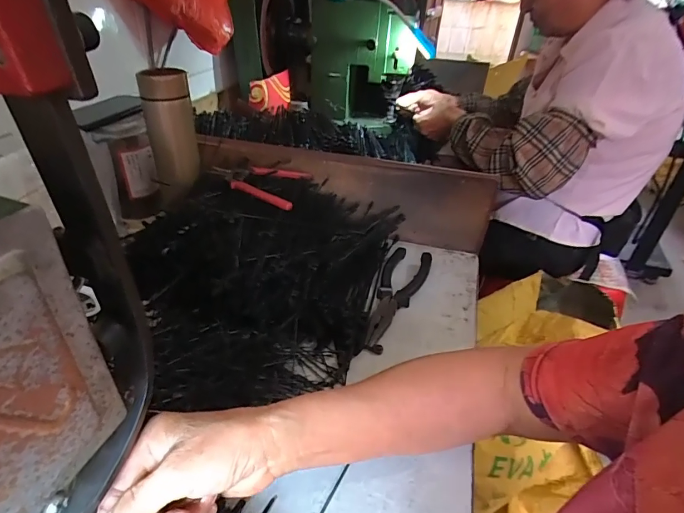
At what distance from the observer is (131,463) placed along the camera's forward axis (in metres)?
0.24

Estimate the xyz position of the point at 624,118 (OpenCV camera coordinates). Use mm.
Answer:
(474, -233, 715)

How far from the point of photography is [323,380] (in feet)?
1.30

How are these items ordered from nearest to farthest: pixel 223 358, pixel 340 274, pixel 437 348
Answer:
pixel 223 358 → pixel 437 348 → pixel 340 274

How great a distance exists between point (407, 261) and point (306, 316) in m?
0.20

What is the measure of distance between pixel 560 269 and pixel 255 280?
0.79 m

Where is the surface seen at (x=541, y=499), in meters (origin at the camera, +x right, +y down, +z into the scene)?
(0.380, 0.465, 0.801)

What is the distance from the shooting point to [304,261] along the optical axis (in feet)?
1.48

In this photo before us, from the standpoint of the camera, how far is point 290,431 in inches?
10.04

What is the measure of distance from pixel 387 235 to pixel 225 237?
9.58 inches

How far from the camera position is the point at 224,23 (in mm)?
695

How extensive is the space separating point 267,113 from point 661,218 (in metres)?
1.50

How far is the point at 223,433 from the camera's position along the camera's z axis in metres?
0.24

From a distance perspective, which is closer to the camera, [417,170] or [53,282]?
[53,282]

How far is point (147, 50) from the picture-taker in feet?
2.21

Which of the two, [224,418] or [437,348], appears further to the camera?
[437,348]

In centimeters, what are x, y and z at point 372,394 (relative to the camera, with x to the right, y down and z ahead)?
(2.1, 9.8, 29.1)

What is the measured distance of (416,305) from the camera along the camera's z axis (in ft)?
1.65

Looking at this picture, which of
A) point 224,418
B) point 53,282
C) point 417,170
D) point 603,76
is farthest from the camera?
point 603,76

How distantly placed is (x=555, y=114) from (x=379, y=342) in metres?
0.56

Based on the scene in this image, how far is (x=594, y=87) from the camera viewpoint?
2.277 feet

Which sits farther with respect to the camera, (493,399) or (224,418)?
(493,399)

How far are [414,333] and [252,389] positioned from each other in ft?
0.63
